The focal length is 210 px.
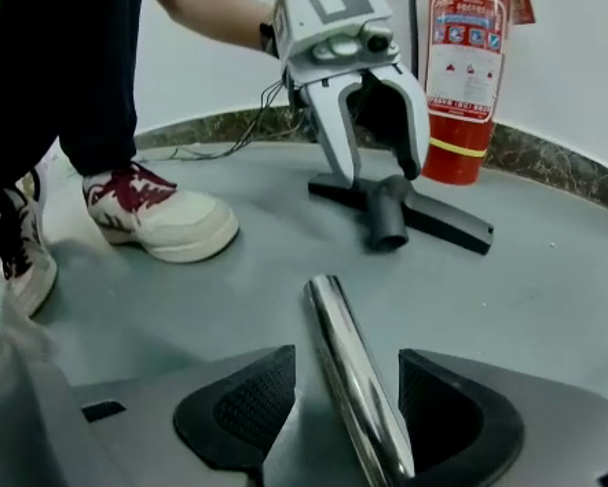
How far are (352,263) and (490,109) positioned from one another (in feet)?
1.078

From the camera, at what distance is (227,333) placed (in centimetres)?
17.2

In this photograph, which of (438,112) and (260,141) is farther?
(260,141)

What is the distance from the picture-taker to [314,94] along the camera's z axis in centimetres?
15.7

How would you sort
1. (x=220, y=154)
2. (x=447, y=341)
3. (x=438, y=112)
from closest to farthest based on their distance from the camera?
(x=447, y=341) → (x=438, y=112) → (x=220, y=154)

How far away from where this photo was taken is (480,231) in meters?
0.182

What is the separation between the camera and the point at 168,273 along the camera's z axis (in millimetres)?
236

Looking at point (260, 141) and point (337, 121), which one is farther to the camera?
point (260, 141)

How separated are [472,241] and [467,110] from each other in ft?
0.699

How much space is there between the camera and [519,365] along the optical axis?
9.8 centimetres

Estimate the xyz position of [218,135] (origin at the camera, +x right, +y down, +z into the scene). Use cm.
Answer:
(-29.1, -34.9, 63.5)

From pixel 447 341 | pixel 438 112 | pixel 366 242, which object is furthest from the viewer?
pixel 438 112

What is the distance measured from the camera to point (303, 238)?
0.245 metres

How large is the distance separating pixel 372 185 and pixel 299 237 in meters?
0.110

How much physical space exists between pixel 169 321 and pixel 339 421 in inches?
6.96

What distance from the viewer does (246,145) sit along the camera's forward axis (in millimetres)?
582

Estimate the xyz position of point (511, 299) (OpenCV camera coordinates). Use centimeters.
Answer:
(20.2, 5.6, 13.9)

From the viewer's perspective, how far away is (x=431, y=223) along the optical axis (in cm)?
20.6

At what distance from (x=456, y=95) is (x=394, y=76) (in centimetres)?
16.7

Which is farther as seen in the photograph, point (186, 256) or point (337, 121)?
point (186, 256)

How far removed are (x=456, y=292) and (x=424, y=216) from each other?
9.1cm

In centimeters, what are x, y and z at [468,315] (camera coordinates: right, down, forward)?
(14.3, 6.5, 14.2)

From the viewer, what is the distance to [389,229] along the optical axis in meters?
0.185
